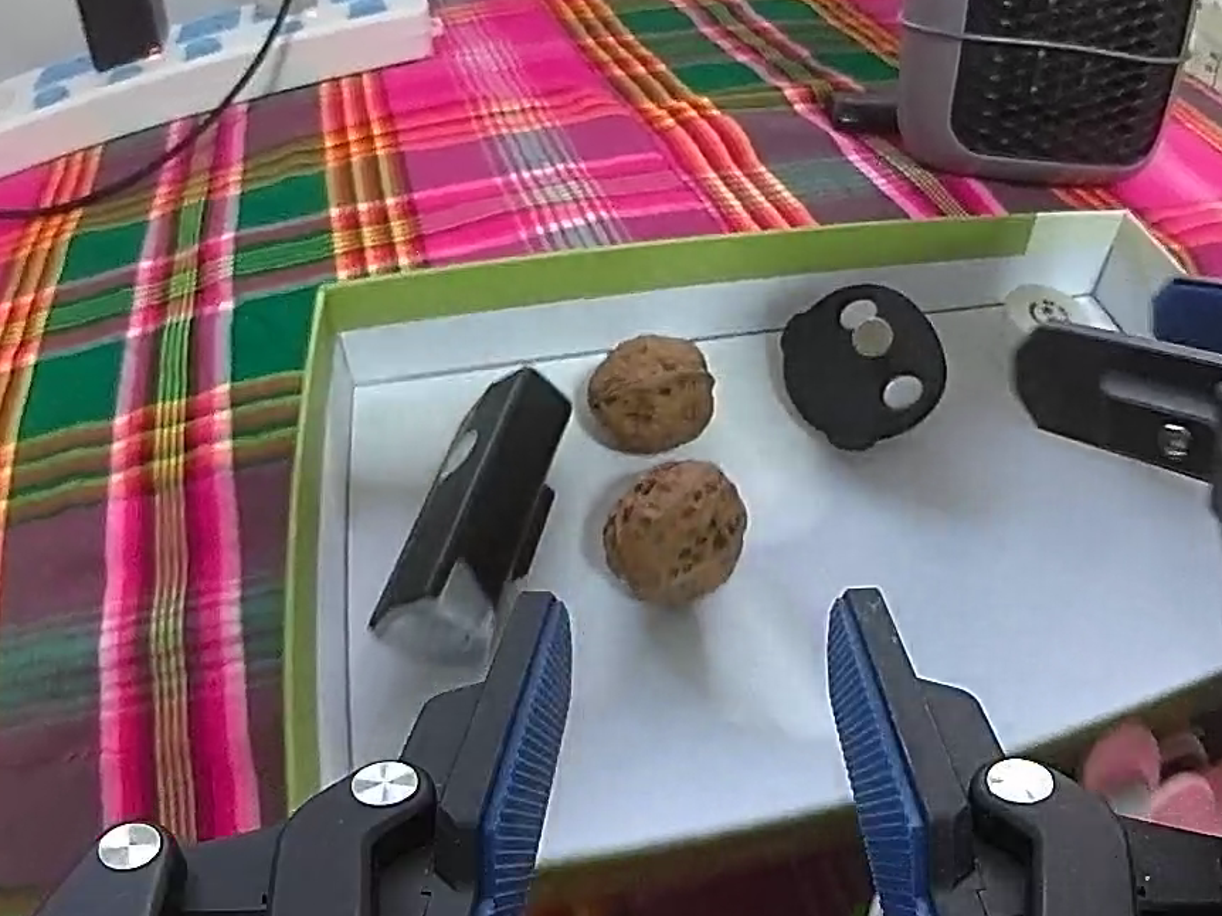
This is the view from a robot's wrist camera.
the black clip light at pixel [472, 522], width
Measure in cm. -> It's about 2.5 cm across.
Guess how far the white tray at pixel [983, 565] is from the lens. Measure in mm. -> Depth: 197 mm.
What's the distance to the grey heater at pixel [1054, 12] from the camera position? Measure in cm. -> Maybe 26.7 cm.
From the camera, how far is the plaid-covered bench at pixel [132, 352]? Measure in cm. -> 23.1 cm from the camera.
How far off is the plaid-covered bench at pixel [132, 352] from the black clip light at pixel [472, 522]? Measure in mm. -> Somewhere around 152 mm.
